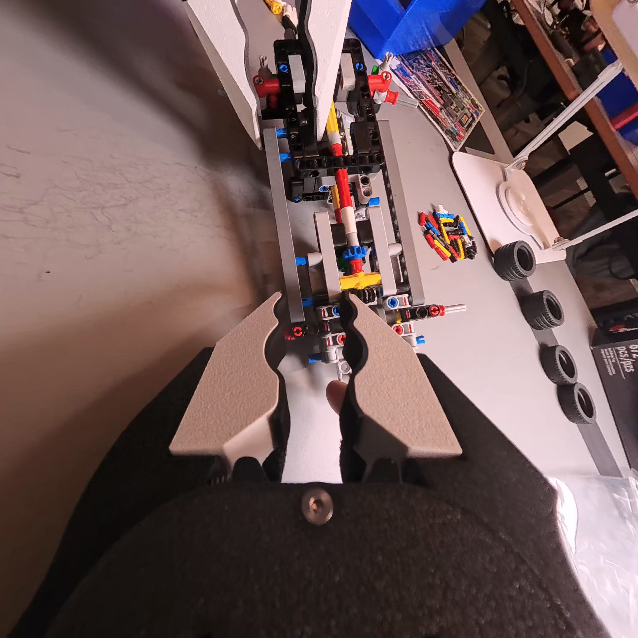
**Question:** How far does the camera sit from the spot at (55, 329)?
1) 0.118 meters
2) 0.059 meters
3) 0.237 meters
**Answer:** 1

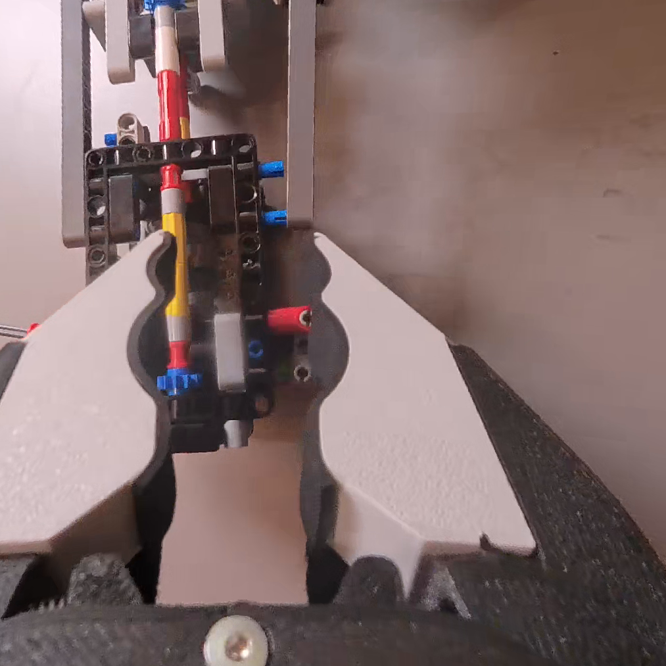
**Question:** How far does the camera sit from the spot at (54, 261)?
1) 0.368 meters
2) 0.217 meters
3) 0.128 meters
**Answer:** 2

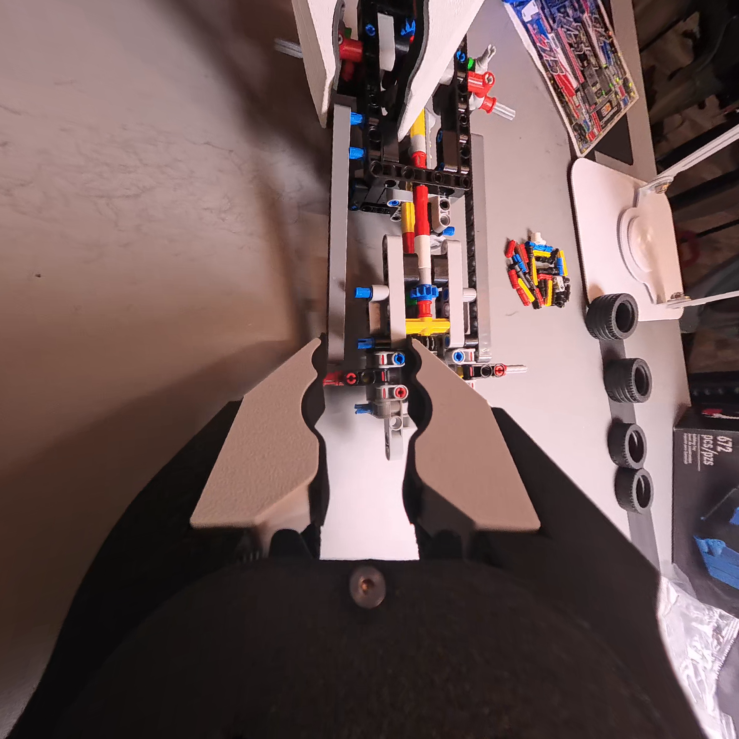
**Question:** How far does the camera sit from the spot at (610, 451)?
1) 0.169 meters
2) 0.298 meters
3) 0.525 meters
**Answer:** 2

